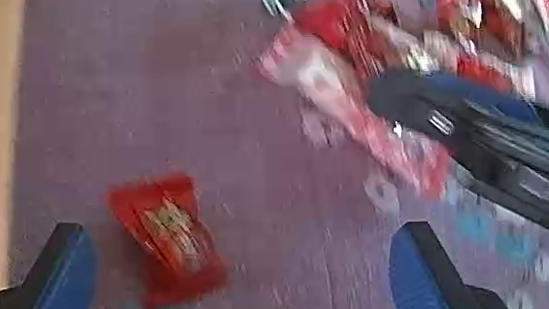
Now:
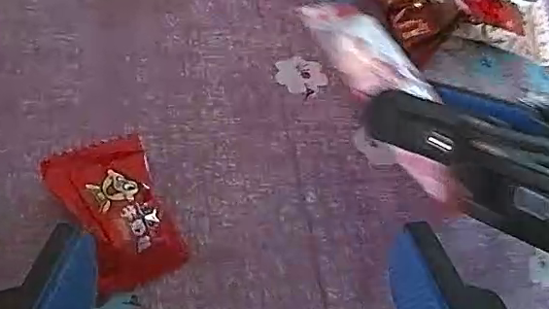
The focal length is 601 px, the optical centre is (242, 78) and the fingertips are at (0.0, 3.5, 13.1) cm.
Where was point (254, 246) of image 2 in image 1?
[280, 274]
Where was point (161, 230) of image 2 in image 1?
[208, 256]
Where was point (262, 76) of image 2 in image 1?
[291, 128]
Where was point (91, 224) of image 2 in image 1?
[151, 248]
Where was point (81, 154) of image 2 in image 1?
[141, 186]
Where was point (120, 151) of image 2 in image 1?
[174, 185]
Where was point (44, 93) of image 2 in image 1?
[103, 130]
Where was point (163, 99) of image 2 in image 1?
[207, 143]
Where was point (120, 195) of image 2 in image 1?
[174, 224]
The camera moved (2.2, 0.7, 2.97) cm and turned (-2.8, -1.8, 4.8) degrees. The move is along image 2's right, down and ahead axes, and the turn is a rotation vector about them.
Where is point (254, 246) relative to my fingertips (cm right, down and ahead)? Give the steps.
In image 1: (280, 274)
Lens distortion: small
With the camera's turn undone = (280, 274) rotated by (2.8, 1.8, -4.8) degrees = (313, 238)
Disparity in x = 313 - 254 = 59 px
Pixels from centre = 313 - 242 = 71 px
Depth = (focal length · move right - pixels from centre · move ahead) / disparity = (601 · 2.2 - 71 · 2.97) / 59 = (1322.2 - 210.87) / 59 = 1111.33 / 59 = 18.8 cm
Right of the camera = (x - centre x) · depth / focal length = (254 - 242) · 18.8 / 601 = 0.4 cm
Down from the camera = (y - centre y) · depth / focal length = (246 - 78) · 18.8 / 601 = 5.3 cm
From the fingertips = (right, down, depth) - fingertips = (0.4, 5.3, 18.8) - (0.0, 3.5, 13.1) = (0.4, 1.8, 5.7) cm
Between the fingers? no
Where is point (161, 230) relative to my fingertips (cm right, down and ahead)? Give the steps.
In image 1: (208, 256)
Lens distortion: small
With the camera's turn undone = (208, 256) rotated by (2.8, 1.8, -4.8) degrees = (241, 226)
Disparity in x = 241 - 161 = 80 px
Pixels from centre = 241 - 242 = -1 px
Depth = (focal length · move right - pixels from centre · move ahead) / disparity = (601 · 2.2 - (-1) · 2.97) / 80 = (1322.2 - (-2.97)) / 80 = 1325.17 / 80 = 16.6 cm
Right of the camera = (x - centre x) · depth / focal length = (161 - 242) · 16.6 / 601 = -2.2 cm
Down from the camera = (y - centre y) · depth / focal length = (230 - 78) · 16.6 / 601 = 4.2 cm
From the fingertips = (right, down, depth) - fingertips = (-2.2, 4.2, 16.6) - (0.0, 3.5, 13.1) = (-2.2, 0.7, 3.5) cm
Between the fingers? no
